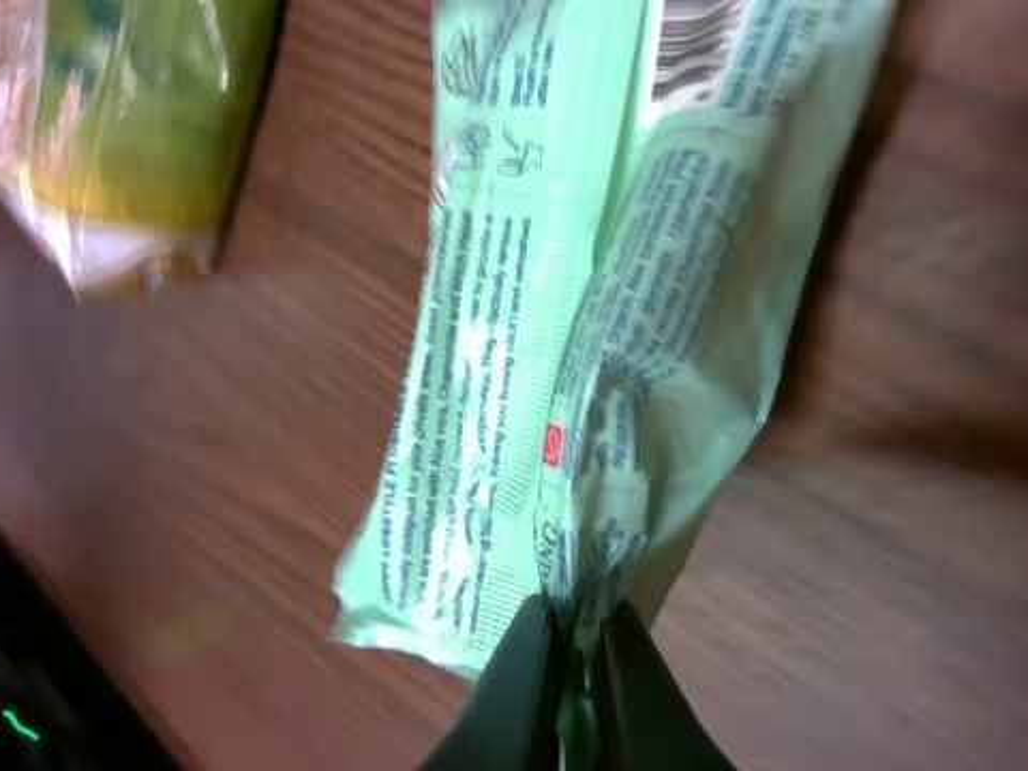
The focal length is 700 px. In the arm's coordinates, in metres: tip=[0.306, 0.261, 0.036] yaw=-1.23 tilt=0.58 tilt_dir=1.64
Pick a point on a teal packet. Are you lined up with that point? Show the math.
Teal packet: pixel (647, 121)
Where the gripper would land: (705, 510)
Offset right in the image: about -0.003 m
Offset up in the image: about 0.068 m
Image right, in the arm's axes = (cos(yaw), sin(yaw)) = (cos(-1.23), sin(-1.23)) = (0.334, -0.942)
Image up, in the arm's axes = (-sin(yaw), cos(yaw)) = (0.942, 0.334)
Move = offset right * image right + offset up * image up = -0.003 * (0.334, -0.942) + 0.068 * (0.942, 0.334) = (0.063, 0.026) m
New position = tip + move = (0.306, 0.261) + (0.063, 0.026) = (0.369, 0.287) m
Distance to move = sqrt(0.063^2 + 0.026^2) = 0.068 m
Lined up (within 0.02 m)? 0.068 >= 0.02, so no
